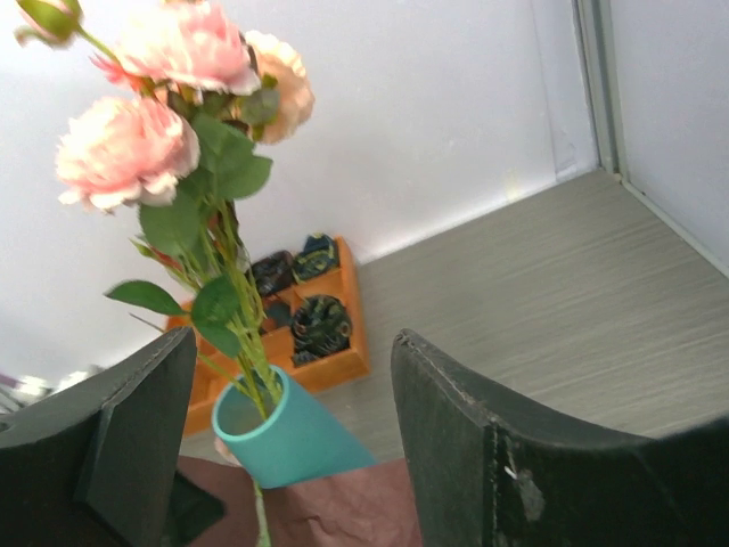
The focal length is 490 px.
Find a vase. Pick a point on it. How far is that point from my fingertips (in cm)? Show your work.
Where the fingertips would meet: pixel (289, 340), depth ≈ 14.9 cm
Vase: pixel (293, 449), depth ≈ 36.8 cm
Ahead = object depth − fingertip depth = 36.8 − 14.9 = 21.9 cm
Right of the fingertips ≈ -0.2 cm
Down from the fingertips ≈ 10.9 cm
Straight-line distance = √(ahead² + right² + down²) = √(21.9² + (-0.2)² + 10.9²) = 24.5 cm
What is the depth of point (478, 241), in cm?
70.9
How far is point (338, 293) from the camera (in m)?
0.743
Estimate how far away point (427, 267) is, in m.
0.723
